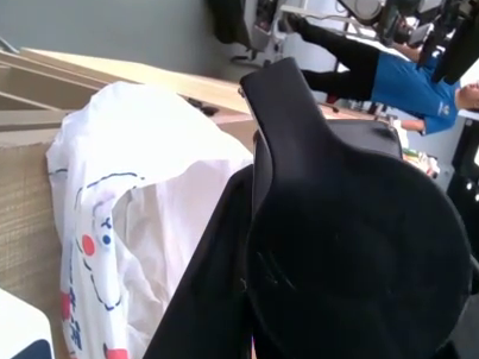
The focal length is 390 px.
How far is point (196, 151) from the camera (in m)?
0.306
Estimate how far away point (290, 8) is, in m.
2.552
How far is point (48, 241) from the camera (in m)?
0.285
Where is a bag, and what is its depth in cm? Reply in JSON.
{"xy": [143, 158], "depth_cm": 26.8}
